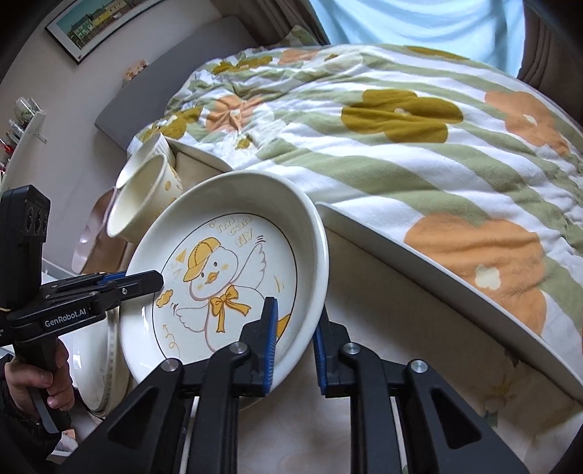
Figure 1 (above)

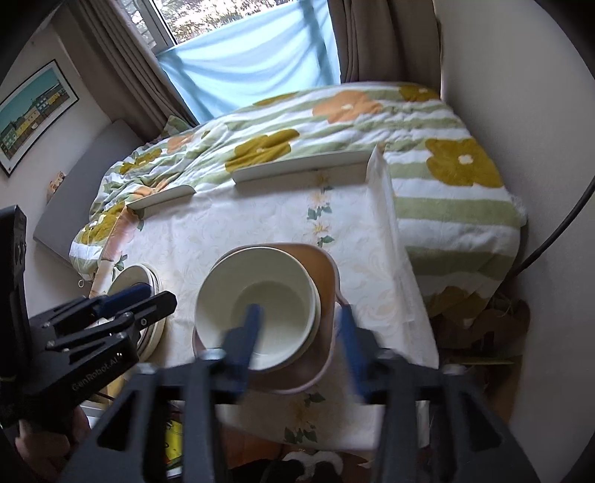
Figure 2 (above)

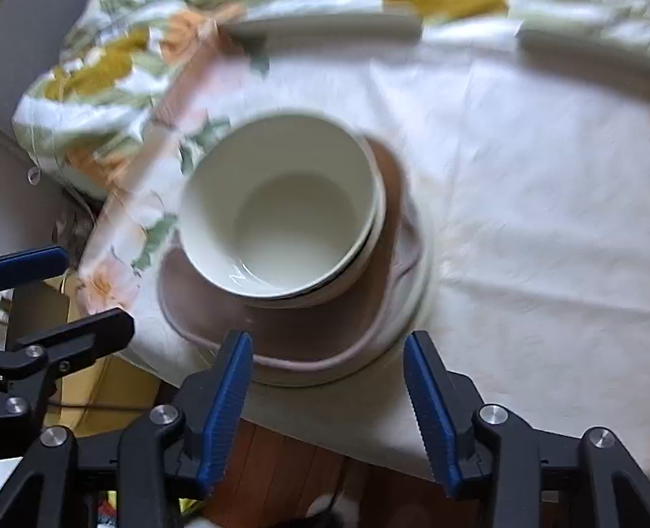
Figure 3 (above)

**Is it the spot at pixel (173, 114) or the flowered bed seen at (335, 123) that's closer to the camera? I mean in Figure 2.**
the flowered bed seen at (335, 123)

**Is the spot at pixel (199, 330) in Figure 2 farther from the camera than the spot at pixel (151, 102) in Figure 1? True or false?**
false

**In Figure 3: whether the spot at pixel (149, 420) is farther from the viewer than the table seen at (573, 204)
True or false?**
false

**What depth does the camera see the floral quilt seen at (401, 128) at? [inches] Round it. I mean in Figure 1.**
around 15 inches

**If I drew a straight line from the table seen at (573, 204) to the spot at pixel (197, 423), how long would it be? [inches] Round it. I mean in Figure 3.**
around 11 inches

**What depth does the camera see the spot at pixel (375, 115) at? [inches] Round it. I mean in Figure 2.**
around 28 inches

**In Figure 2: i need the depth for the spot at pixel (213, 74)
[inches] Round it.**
around 41 inches

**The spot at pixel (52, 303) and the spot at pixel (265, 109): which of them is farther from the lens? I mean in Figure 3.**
the spot at pixel (52, 303)

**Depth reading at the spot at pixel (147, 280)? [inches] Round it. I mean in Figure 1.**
around 6 inches

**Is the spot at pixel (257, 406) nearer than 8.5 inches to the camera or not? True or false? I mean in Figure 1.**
true

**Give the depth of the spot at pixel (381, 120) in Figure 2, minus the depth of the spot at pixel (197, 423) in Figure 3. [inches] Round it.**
24 inches

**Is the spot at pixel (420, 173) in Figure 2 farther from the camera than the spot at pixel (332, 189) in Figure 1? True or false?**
true

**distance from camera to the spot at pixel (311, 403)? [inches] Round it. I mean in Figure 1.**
around 4 inches

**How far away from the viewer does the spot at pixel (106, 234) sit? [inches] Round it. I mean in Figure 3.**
around 14 inches

